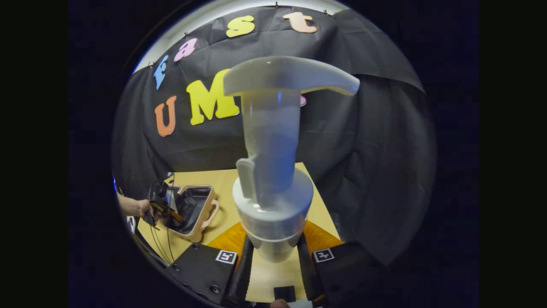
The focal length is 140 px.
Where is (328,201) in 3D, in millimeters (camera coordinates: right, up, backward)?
(519, -358, -1177)

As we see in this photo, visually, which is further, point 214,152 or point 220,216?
point 214,152

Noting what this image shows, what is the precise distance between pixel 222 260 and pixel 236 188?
5.5cm

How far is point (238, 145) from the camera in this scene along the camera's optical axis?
2.796 ft

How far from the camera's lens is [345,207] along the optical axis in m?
1.027

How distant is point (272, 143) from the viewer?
5.6cm

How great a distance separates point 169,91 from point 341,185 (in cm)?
154.4

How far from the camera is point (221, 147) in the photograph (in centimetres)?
85.6

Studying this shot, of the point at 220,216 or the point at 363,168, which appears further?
the point at 363,168

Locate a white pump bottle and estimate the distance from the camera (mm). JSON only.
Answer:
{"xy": [273, 171], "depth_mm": 62}

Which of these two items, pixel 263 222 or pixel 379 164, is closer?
pixel 263 222

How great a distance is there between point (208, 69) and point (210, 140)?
52.5 cm

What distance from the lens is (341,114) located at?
75.8 centimetres

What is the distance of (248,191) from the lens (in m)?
0.071

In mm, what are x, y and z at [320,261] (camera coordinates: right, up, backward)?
(29, -65, -62)

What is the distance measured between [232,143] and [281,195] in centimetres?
83.5

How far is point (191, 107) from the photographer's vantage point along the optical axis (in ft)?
2.307

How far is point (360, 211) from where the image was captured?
2.818ft
